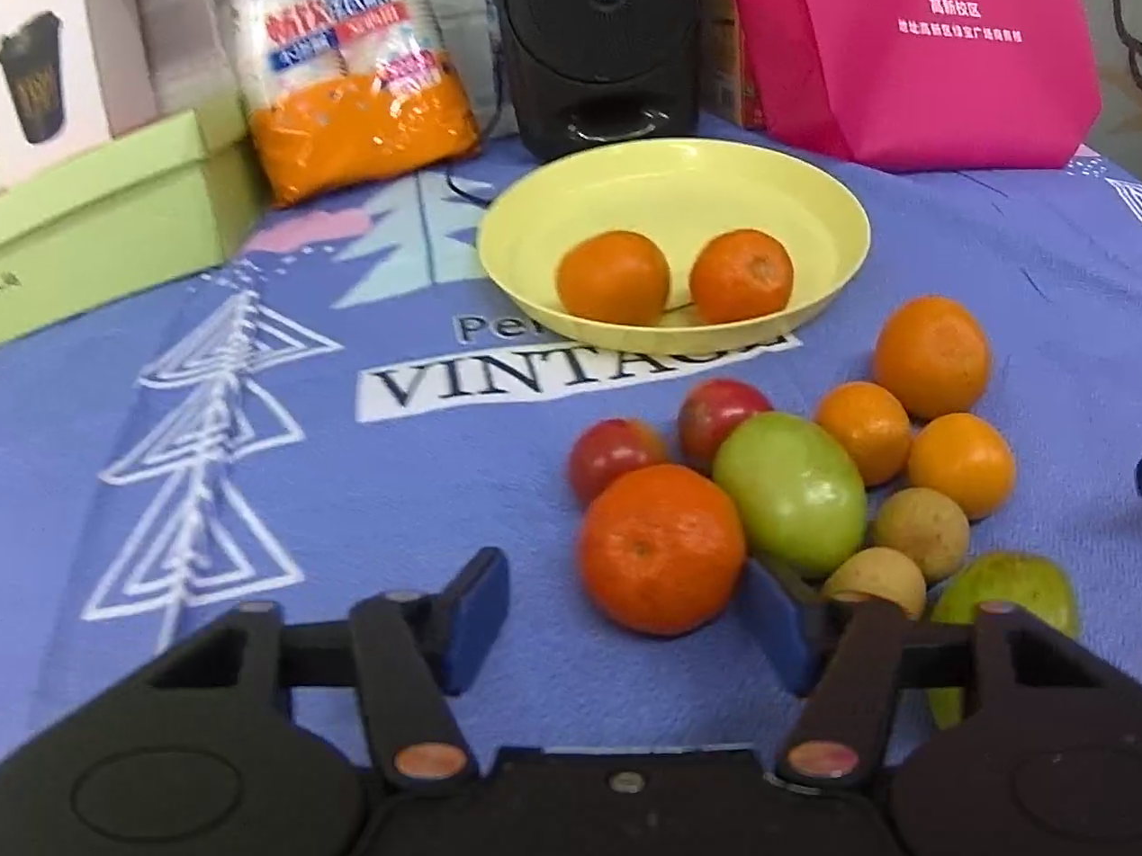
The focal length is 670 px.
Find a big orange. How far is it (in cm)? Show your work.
Pixel: (660, 549)
Opposite edges: (634, 632), (689, 467)
Span in pixels = √((689 - 634)² + (632 - 467)²) = 174 px
Physical span ≈ 4.3 cm
Depth = focal length · physical span / span in pixels = 670 · 4.3 / 174 = 16.6 cm
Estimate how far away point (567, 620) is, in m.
0.166
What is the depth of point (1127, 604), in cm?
14.3
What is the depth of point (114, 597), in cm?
16.2
